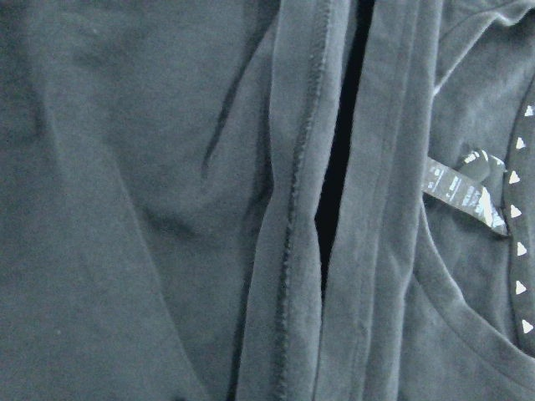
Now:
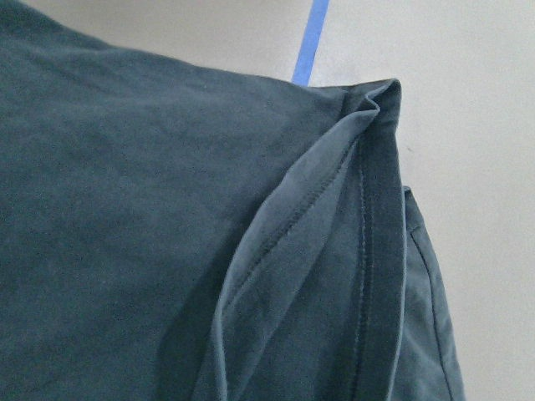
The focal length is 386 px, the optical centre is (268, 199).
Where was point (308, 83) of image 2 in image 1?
out of view
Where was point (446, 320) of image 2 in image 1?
out of view
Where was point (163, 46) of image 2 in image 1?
out of view
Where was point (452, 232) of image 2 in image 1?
out of view
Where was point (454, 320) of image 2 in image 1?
out of view
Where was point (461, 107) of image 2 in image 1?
out of view
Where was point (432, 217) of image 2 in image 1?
out of view
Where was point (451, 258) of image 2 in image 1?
out of view
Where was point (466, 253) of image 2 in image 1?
out of view
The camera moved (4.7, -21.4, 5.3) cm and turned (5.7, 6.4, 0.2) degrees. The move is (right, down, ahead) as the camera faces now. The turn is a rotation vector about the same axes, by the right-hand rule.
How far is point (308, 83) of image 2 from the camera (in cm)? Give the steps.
Match in image 1: out of view, so can't triangulate
Depth by eye: about 22.1 cm
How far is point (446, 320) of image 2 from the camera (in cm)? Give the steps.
Match in image 1: out of view, so can't triangulate
Depth by eye: about 21.4 cm
